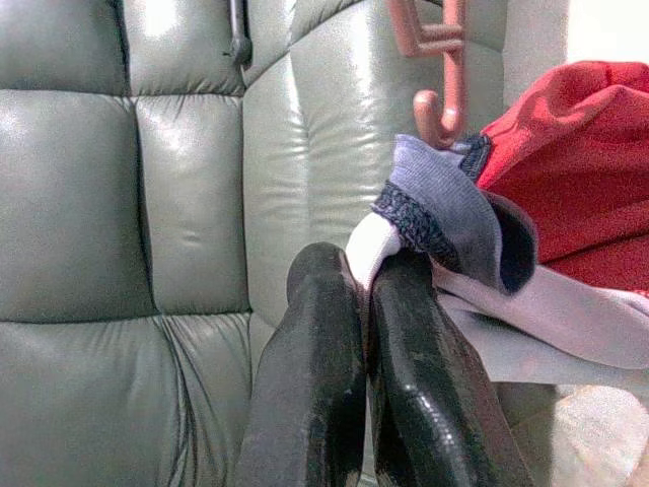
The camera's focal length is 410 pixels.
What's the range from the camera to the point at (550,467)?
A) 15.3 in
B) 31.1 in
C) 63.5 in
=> B)
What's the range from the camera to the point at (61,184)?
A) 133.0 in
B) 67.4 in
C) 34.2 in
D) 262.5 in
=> C)
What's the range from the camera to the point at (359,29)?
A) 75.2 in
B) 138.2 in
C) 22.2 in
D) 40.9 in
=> C)
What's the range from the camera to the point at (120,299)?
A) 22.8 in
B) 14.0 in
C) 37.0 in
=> C)
